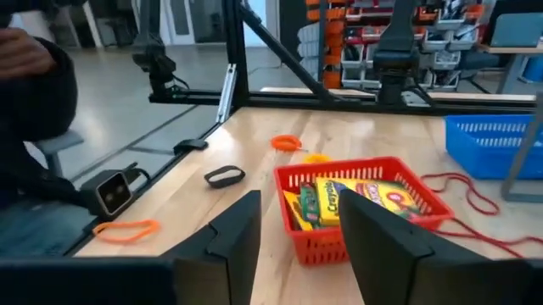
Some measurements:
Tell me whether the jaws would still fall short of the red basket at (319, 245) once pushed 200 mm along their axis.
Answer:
no
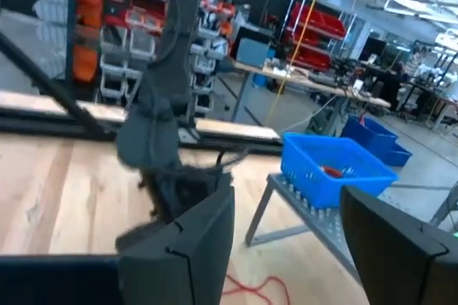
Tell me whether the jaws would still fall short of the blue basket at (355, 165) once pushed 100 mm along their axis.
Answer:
yes
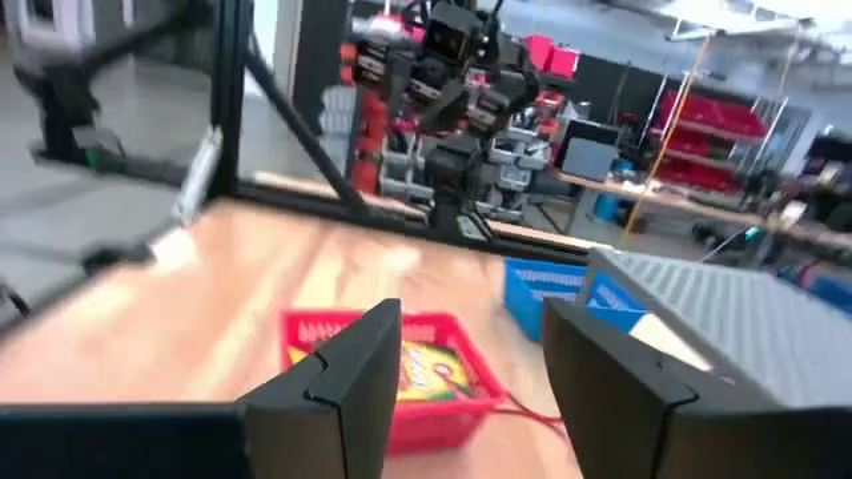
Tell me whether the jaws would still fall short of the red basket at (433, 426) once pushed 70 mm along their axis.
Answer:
yes
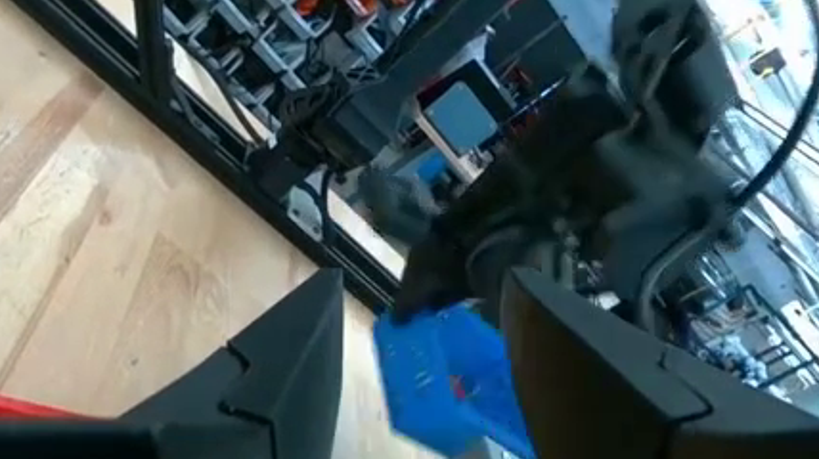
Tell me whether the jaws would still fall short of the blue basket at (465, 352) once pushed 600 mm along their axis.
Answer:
no
